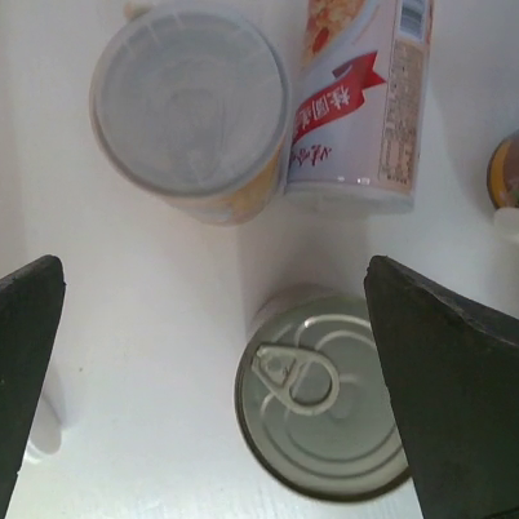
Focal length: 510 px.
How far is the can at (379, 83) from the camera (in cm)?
24.7
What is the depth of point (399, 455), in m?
0.180
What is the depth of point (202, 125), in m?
0.162
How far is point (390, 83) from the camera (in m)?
0.235
